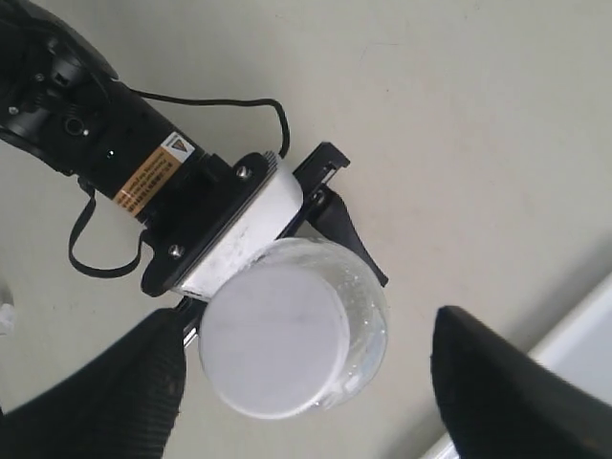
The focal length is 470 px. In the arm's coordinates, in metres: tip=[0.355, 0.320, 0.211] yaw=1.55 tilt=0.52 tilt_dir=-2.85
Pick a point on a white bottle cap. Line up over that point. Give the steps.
White bottle cap: at (273, 338)
Spot straight below the gripper: (311, 342)
Error right in the picture ≈ -0.010 m
Error up in the picture ≈ 0.000 m
Picture right, in the arm's axes = (cos(yaw), sin(yaw)) = (cos(1.55), sin(1.55)) = (0.021, 1.000)
Picture up, in the arm's axes = (-sin(yaw), cos(yaw)) = (-1.000, 0.021)
Move = error right · picture right + error up · picture up = -0.010 · (0.021, 1.000) + 0.000 · (-1.000, 0.021) = (0.000, -0.010) m
Goal = tip + move = (0.355, 0.320) + (0.000, -0.010) = (0.355, 0.310) m
Length of the move = √(0.000² + (-0.010)²) = 0.010 m
Lined up before moving (within 0.02 m)? 0.010 < 0.02, so yes
